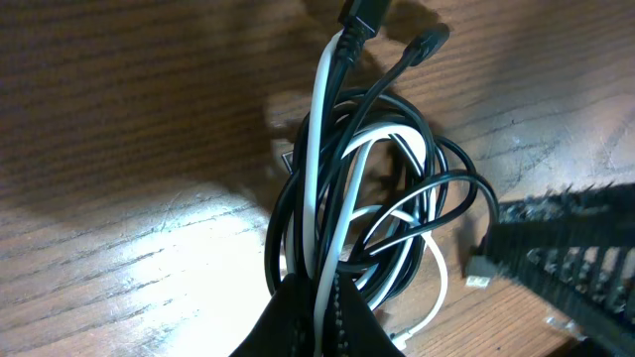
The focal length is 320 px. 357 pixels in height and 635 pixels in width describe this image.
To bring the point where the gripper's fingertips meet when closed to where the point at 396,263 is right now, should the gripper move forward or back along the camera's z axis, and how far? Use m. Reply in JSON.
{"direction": "forward", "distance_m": 0.029}

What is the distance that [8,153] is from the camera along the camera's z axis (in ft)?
0.306

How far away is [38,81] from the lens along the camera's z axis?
91 mm

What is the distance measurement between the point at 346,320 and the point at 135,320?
9.9 cm

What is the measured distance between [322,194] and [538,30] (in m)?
0.150

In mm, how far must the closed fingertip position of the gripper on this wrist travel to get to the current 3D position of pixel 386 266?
39

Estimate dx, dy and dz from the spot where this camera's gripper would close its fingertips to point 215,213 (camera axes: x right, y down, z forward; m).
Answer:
(-0.039, -0.021, 0.027)

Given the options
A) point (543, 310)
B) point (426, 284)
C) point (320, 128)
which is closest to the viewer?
point (320, 128)

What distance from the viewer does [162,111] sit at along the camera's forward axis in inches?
4.15

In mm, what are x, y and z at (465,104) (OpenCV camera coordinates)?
(70, -36, 154)

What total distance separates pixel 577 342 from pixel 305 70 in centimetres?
33.7

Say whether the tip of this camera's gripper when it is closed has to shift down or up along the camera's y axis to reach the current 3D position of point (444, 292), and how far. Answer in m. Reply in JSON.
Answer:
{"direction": "down", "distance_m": 0.032}

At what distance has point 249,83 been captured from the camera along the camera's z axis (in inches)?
4.47

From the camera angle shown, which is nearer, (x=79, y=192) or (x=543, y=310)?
(x=79, y=192)

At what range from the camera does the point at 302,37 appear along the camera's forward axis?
0.379ft

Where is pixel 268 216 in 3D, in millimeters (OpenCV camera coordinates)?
(-21, 15, 132)

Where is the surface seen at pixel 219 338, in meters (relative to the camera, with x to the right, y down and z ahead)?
(-0.044, 0.070, 0.140)

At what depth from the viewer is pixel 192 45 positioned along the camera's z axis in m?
0.103

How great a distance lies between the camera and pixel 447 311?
197 millimetres

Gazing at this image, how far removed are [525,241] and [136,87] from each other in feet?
0.483

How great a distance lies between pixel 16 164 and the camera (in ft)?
0.311

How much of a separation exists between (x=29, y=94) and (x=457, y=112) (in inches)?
6.37

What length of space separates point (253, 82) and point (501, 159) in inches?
5.47

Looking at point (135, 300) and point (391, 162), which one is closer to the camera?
point (135, 300)

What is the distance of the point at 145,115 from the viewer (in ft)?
0.341

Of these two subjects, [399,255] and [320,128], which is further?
[399,255]

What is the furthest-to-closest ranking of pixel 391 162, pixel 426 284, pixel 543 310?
pixel 543 310 → pixel 426 284 → pixel 391 162
